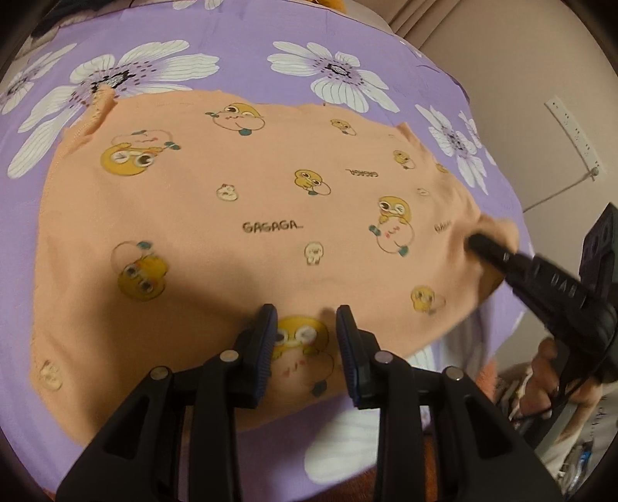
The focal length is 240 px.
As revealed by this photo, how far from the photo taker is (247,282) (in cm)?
10.9

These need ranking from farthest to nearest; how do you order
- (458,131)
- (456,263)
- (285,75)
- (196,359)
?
1. (458,131)
2. (285,75)
3. (456,263)
4. (196,359)

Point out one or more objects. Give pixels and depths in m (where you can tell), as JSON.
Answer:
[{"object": "power strip", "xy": [576, 139]}, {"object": "purple flowered bedsheet", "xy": [270, 70], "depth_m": 0.230}, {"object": "peach garment", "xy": [232, 201], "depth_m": 0.121}]

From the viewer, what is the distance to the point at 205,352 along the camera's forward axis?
8.9cm

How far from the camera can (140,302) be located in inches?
3.14

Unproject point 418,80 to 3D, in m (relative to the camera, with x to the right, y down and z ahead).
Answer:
(0.293, -0.463, 0.465)

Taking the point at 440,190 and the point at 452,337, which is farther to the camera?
the point at 440,190

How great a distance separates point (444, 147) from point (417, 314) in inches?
13.70

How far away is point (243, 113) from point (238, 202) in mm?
86

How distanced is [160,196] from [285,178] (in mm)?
77

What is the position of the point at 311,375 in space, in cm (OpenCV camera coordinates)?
(0.1, 6.1, 10.7)

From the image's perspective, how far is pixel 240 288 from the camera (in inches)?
4.18

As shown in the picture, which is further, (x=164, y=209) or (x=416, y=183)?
(x=416, y=183)

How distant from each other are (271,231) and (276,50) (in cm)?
33.5

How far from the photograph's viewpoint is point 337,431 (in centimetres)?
10.9

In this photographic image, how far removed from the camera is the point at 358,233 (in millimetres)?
151

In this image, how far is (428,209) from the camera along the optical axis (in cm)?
18.6

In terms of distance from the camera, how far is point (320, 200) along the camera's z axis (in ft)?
0.49
